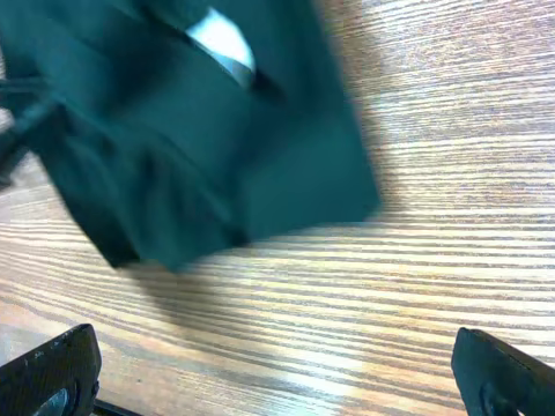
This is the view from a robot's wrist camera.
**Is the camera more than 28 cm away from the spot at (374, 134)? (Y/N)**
N

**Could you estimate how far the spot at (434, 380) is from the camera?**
22.4 cm

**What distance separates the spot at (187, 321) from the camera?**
31.8 cm

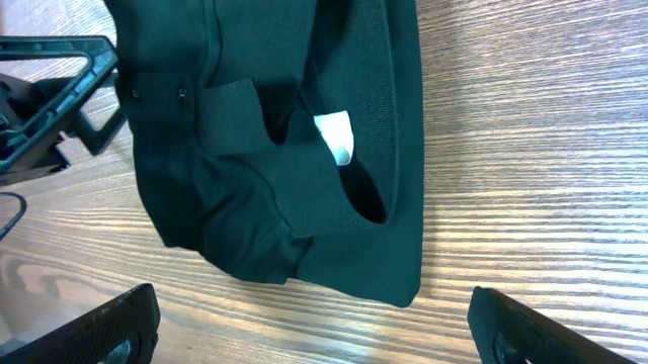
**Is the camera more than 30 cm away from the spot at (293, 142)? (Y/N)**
N

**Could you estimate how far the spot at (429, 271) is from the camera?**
21.6 cm

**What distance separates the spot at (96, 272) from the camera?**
42.9 cm

